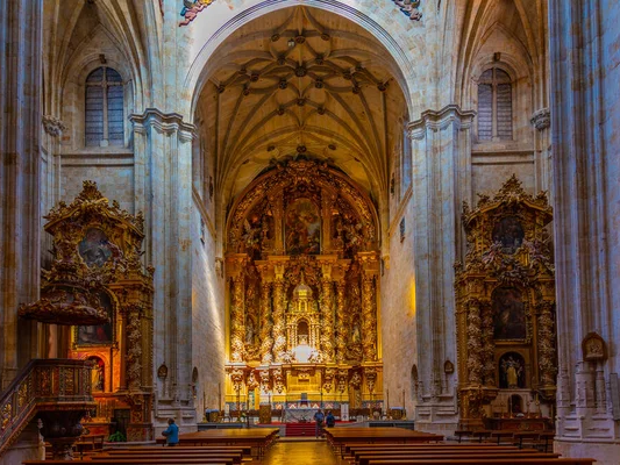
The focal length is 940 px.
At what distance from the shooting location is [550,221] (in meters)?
29.3

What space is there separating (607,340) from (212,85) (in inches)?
996

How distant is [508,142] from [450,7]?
4787mm

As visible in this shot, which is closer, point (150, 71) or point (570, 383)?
point (570, 383)

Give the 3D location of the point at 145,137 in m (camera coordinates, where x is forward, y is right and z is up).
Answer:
(30.19, -5.27, 3.05)

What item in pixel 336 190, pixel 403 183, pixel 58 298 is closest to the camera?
pixel 58 298

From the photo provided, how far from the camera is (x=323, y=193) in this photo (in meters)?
48.8

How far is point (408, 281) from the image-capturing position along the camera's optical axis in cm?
3527

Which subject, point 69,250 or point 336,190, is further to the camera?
point 336,190

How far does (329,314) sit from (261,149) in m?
8.98

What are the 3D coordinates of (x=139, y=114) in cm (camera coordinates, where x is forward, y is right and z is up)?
(3024, -550, 380)

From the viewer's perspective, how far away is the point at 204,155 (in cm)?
3957

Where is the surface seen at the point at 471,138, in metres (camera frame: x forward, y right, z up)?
(31.00, 5.31, 3.07)

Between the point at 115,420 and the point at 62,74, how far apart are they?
1101 centimetres

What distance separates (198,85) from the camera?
32605 mm

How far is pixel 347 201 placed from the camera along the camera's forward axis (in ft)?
159

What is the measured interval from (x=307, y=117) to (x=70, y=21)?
1713cm

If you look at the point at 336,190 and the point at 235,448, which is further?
the point at 336,190

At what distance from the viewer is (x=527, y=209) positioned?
95.4ft

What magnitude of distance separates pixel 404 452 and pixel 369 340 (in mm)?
31501

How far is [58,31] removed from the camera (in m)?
29.0

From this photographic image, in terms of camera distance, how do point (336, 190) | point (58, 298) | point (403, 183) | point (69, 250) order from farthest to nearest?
point (336, 190) → point (403, 183) → point (69, 250) → point (58, 298)

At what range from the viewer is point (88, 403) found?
51.0 ft
